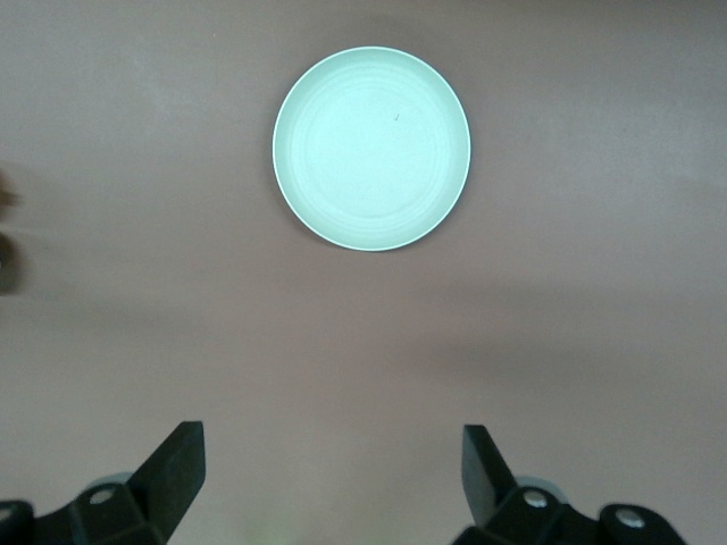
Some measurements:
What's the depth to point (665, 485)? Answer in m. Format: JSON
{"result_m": 0.631}
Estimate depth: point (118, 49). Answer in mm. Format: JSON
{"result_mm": 490}
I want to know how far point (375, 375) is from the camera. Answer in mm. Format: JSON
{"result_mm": 586}
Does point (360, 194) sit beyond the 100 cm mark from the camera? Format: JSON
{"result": false}
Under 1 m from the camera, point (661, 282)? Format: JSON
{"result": true}
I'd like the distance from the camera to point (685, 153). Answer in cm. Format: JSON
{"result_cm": 52.8}
